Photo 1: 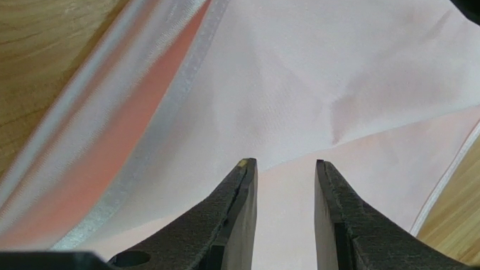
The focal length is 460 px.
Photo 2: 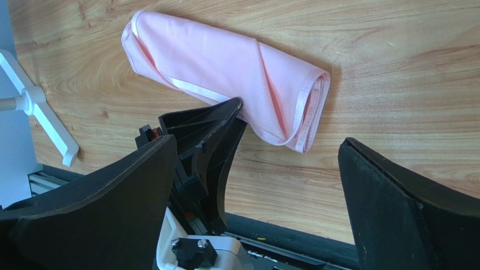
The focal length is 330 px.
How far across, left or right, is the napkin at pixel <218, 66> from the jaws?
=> It comes to 4.0cm to the left.
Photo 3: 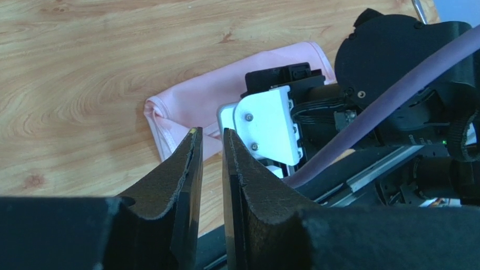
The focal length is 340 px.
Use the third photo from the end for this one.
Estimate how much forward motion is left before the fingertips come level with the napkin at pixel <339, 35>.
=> It's 9.9cm.
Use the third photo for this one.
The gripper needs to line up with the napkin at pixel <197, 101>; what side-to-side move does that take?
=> Roughly 2.0cm to the left for the napkin at pixel <197, 101>.
